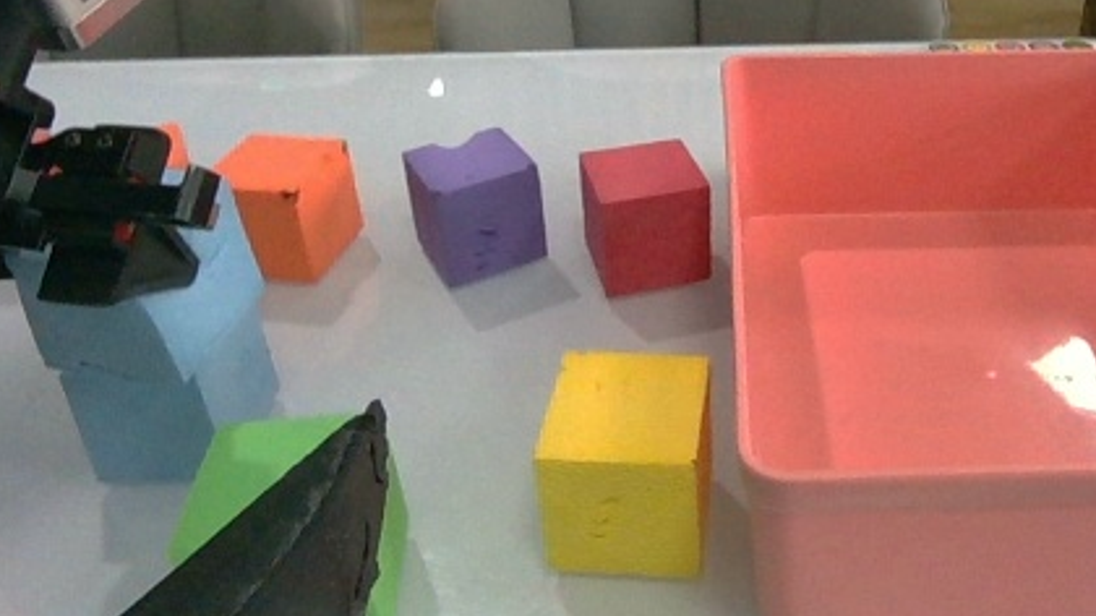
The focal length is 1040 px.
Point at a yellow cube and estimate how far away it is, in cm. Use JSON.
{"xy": [622, 458], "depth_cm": 37.8}
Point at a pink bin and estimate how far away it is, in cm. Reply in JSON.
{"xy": [1029, 288], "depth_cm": 56.5}
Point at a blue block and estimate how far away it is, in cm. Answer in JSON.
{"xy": [157, 338], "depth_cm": 41.2}
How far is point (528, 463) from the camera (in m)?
0.466
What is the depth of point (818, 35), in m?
1.034
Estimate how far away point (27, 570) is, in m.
0.420
